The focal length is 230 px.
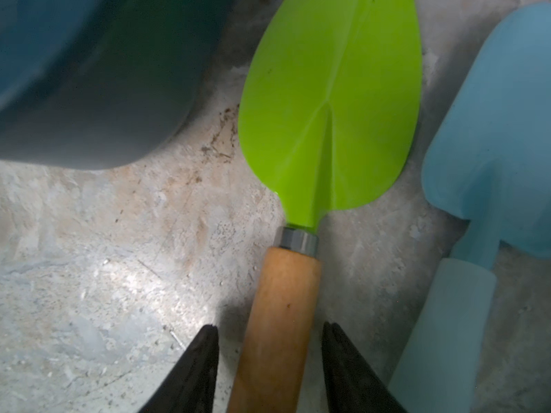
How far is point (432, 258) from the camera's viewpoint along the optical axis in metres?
0.103

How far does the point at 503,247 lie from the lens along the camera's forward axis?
10.4cm

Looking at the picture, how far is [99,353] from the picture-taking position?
0.319 ft

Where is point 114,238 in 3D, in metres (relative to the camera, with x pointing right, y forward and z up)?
(-0.072, 0.099, -0.013)

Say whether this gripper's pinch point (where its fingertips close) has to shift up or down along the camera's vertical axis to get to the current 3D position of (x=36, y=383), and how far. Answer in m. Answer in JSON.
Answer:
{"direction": "down", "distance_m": 0.022}

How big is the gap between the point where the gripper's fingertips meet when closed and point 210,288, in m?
0.029

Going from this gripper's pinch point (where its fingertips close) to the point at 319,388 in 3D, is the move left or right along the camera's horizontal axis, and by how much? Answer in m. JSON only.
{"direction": "right", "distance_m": 0.023}

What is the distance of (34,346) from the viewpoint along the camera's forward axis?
0.096 metres

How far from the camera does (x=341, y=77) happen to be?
9.3 centimetres

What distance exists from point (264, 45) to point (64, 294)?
131mm

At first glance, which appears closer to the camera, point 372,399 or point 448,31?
point 372,399

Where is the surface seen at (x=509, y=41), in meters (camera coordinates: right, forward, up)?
(0.091, 0.095, 0.060)

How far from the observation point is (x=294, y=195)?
3.66 inches

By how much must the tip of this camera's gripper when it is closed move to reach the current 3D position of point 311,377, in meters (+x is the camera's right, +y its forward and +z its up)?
(0.019, 0.004, -0.017)

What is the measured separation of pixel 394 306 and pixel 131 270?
0.374 ft

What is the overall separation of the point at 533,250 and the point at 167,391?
14.2cm

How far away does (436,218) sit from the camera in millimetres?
103

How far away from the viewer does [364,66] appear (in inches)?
3.73

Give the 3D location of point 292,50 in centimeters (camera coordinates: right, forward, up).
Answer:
(0.7, 9.3, 5.8)

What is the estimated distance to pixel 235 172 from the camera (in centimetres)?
10.1

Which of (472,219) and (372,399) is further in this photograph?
(472,219)

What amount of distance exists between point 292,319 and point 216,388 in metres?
0.051

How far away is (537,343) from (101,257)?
189mm

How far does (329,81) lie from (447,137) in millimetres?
53

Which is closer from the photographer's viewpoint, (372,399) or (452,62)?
(372,399)
